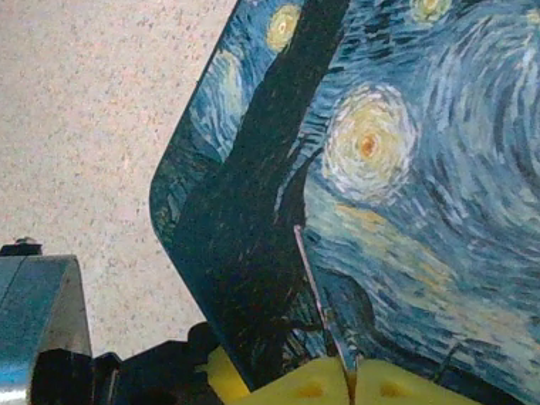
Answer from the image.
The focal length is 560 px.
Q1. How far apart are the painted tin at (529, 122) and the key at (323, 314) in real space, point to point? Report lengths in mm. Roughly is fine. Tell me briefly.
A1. Approximately 57 mm.

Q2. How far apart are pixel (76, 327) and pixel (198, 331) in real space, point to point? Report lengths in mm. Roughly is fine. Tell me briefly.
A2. Approximately 50 mm.

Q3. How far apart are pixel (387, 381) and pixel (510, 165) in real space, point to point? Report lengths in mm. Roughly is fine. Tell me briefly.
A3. Approximately 39 mm.

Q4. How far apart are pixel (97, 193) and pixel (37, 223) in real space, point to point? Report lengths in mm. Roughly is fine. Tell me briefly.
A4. Approximately 92 mm.

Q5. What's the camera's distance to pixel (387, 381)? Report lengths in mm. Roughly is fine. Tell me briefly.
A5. That's 82 mm.

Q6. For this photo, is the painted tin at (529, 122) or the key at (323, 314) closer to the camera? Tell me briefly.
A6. Closer: the painted tin

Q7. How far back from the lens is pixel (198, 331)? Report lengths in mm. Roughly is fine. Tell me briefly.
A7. About 182 mm from the camera.

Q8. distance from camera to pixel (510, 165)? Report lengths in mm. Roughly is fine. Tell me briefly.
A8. The camera is 86 mm from pixel (510, 165).

